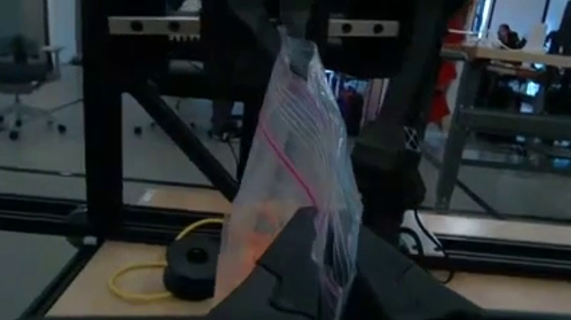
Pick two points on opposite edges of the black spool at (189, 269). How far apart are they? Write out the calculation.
Real size ≈ 7.1 cm
Opposite edges: (187, 300), (193, 236)
Size in the image = √((193 - 187)² + (300 - 236)²) = 64 px
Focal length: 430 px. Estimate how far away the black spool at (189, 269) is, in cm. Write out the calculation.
Distance = focal length · real size / size in the image = 430 · 7.1 / 64 = 47.7 cm
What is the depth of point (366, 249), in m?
0.08
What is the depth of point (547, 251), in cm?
61.5
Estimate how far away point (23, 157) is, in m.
2.85
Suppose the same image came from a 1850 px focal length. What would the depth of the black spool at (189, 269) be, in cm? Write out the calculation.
Distance = focal length · real size / size in the image = 1850 · 7.1 / 64 = 205.2 cm
